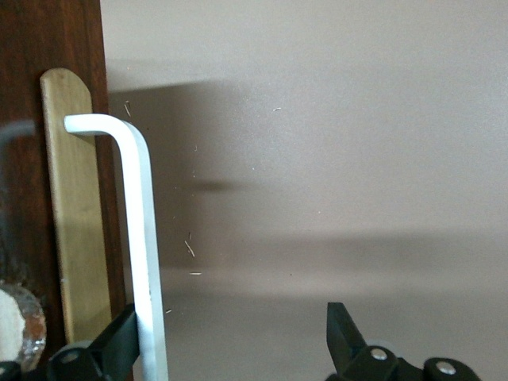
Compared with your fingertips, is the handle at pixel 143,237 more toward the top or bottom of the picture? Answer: Top.
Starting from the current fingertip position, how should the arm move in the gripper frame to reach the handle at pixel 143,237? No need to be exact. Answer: Left: 4 cm, up: 5 cm, back: 3 cm.
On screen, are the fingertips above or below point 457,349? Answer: Above.
